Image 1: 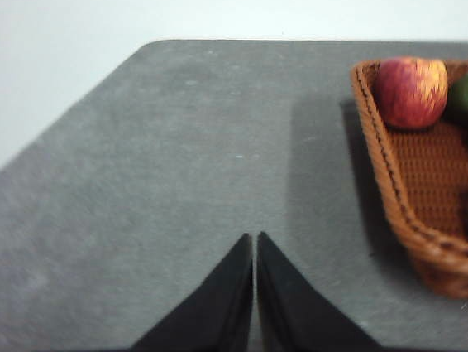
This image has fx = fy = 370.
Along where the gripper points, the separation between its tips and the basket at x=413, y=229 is 7.5cm.
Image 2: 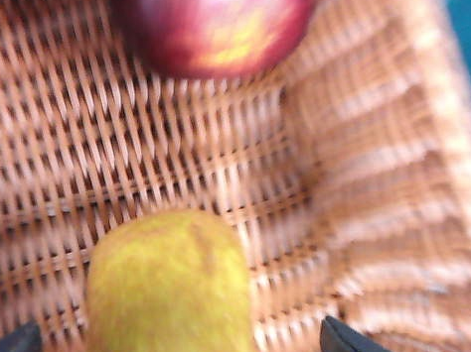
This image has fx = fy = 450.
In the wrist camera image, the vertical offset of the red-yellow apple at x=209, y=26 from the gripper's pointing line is 7.9cm up.
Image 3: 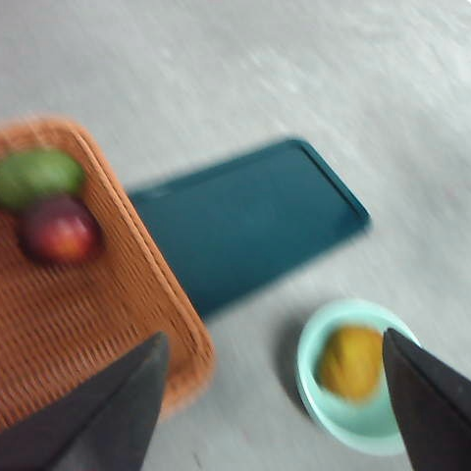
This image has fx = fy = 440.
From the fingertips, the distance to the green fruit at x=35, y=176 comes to 34.1cm.
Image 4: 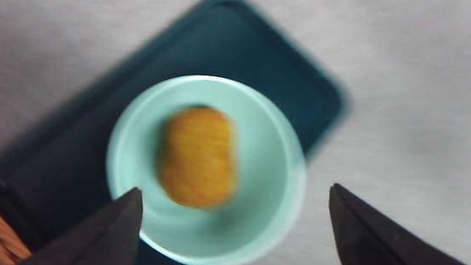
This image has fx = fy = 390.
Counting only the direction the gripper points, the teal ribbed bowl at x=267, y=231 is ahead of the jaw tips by 10.5cm.
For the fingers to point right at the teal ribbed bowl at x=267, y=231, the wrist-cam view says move down.
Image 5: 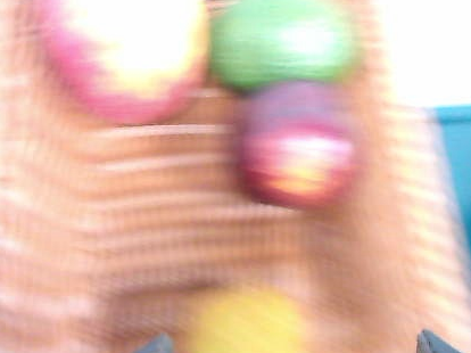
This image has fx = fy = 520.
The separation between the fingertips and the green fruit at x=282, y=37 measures 18.3cm.
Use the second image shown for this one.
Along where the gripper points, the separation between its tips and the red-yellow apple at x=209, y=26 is 4.1cm.
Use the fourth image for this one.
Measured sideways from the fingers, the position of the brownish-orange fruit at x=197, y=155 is 2.8cm left.
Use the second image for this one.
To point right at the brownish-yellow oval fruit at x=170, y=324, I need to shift 0.4cm left and 0.0cm up.
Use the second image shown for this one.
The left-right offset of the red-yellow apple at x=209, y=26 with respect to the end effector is 0.7cm right.
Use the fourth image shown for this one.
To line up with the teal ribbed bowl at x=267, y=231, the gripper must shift right.
